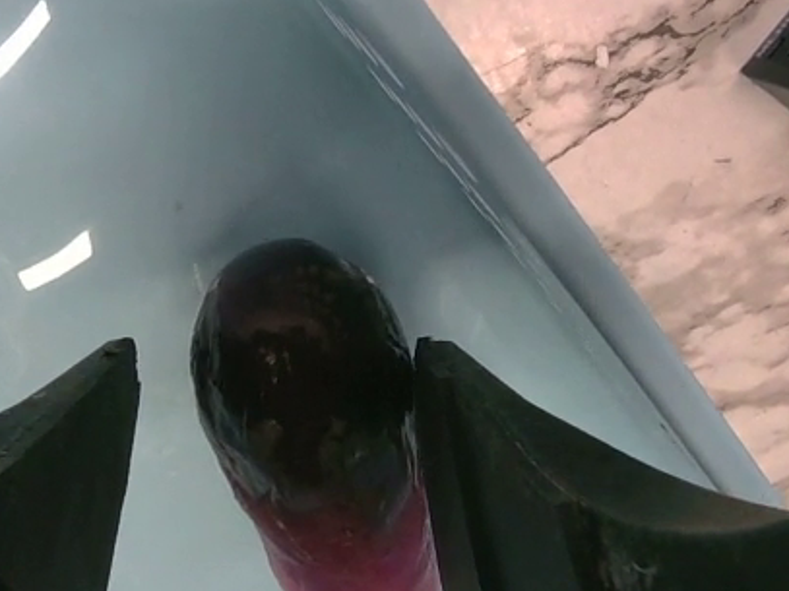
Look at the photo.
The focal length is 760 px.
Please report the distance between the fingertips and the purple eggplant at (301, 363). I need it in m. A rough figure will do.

~0.02 m

